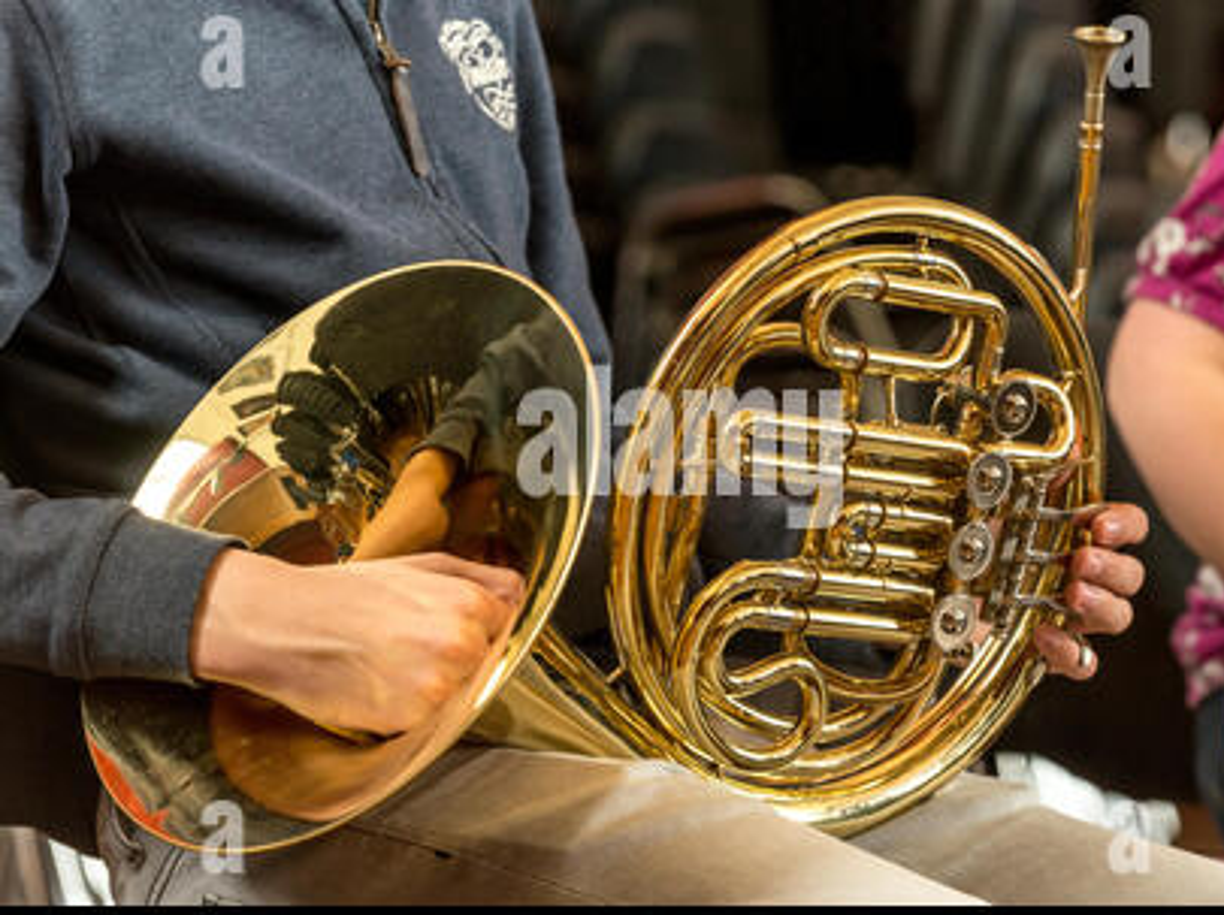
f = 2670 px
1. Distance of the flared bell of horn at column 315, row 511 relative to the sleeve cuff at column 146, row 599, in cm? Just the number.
9.9
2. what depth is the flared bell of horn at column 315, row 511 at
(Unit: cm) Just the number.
129.9
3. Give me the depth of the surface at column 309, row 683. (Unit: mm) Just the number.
1247
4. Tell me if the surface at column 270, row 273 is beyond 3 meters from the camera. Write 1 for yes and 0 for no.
0
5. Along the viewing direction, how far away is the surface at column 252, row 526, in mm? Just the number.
1304
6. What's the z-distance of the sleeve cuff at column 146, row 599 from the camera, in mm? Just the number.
1245
